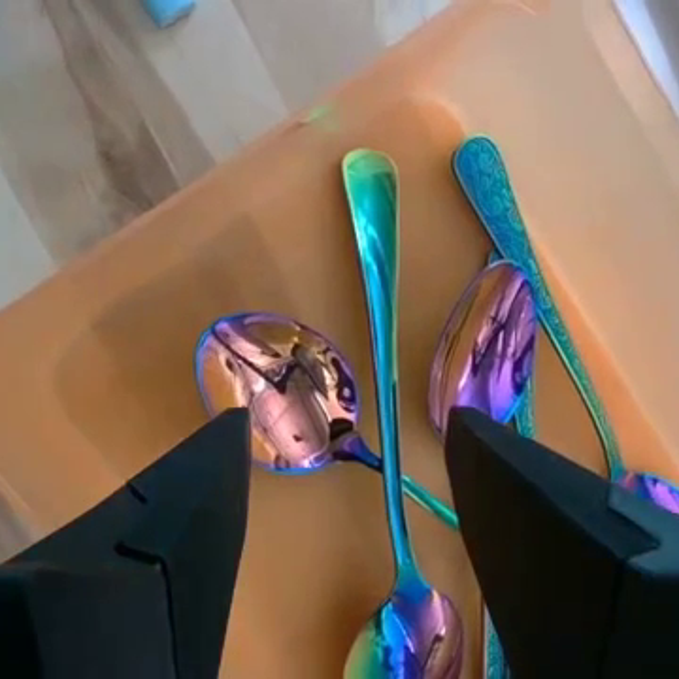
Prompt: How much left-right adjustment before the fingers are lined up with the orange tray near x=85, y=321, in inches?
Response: My estimate is 3.0 in to the left.

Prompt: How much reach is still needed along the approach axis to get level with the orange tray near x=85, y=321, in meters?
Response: Roughly 0.077 m.

